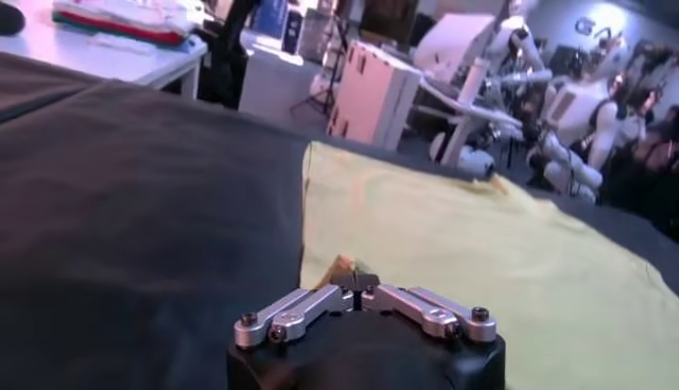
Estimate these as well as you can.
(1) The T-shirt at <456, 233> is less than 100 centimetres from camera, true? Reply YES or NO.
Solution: YES
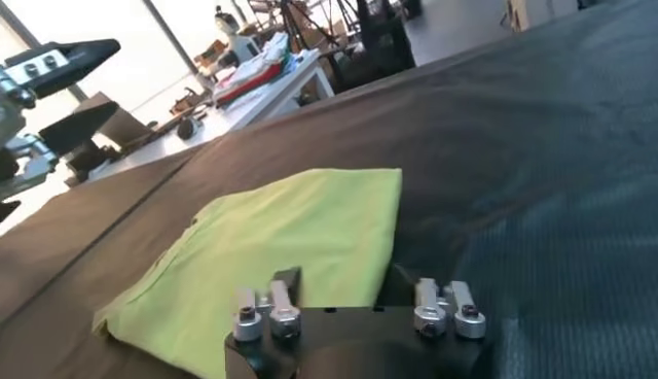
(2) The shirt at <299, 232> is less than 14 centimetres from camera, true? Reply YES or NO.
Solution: NO
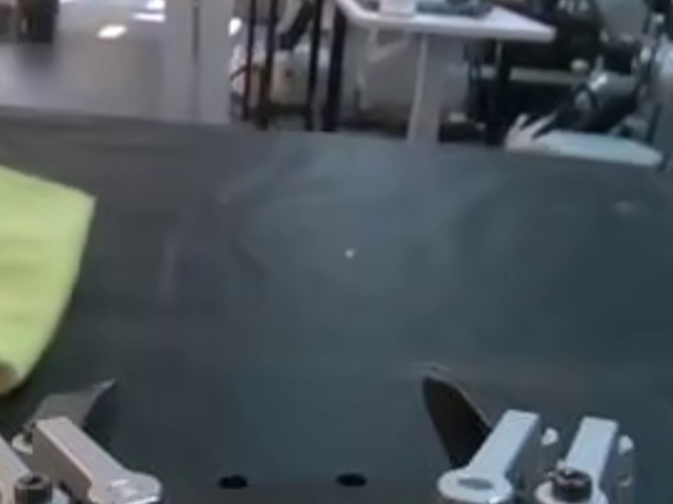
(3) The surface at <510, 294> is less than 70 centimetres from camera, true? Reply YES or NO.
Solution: YES
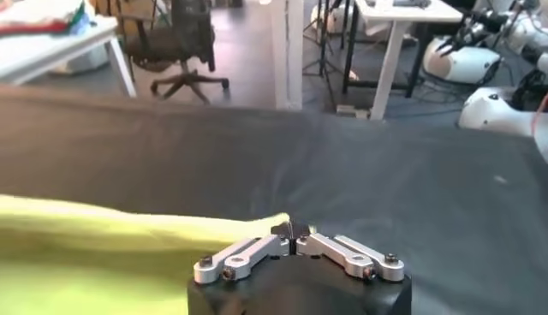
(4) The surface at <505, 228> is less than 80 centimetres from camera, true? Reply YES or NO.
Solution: YES
